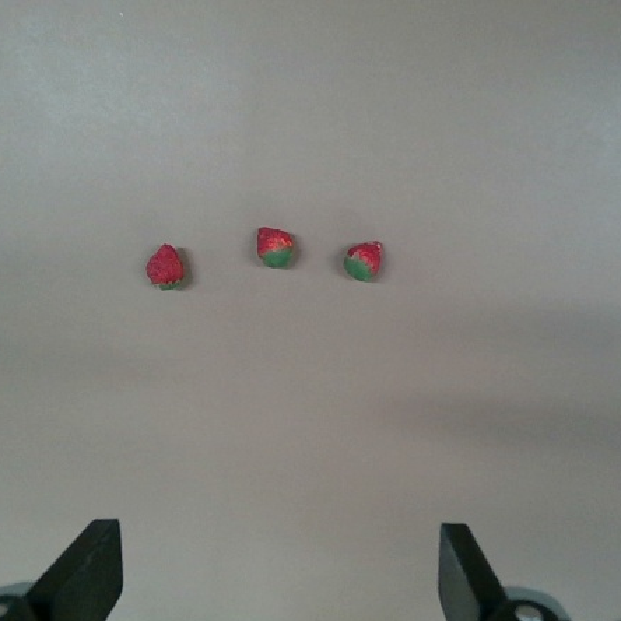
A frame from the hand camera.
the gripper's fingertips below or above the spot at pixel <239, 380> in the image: below
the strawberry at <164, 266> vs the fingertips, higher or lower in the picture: higher
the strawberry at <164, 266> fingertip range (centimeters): 34.4
